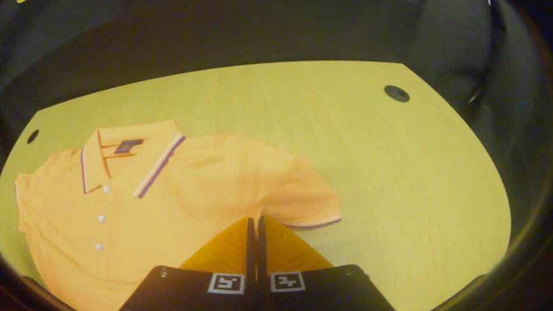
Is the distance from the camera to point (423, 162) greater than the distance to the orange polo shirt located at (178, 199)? Yes
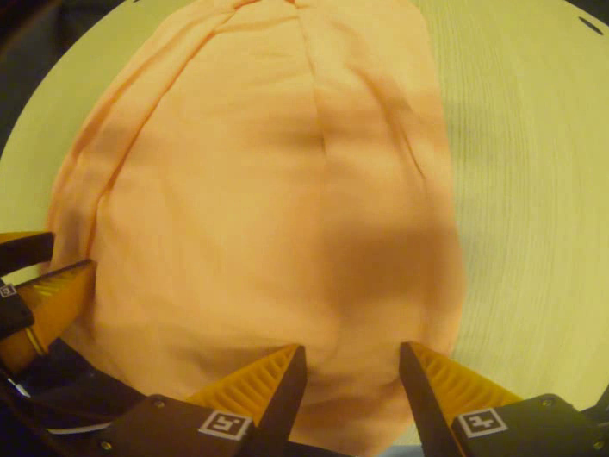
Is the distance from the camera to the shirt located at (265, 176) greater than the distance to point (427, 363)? Yes
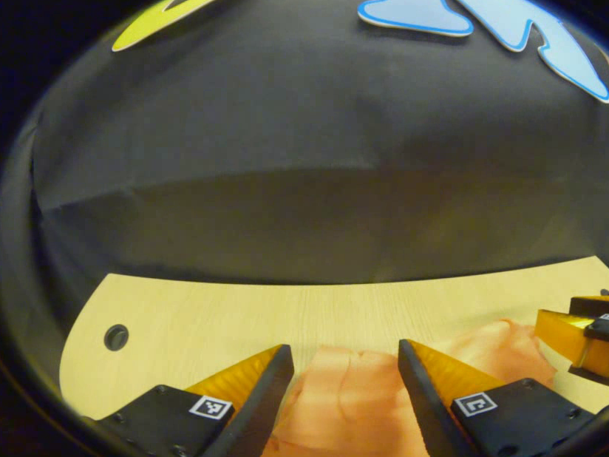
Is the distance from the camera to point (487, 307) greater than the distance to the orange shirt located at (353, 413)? Yes
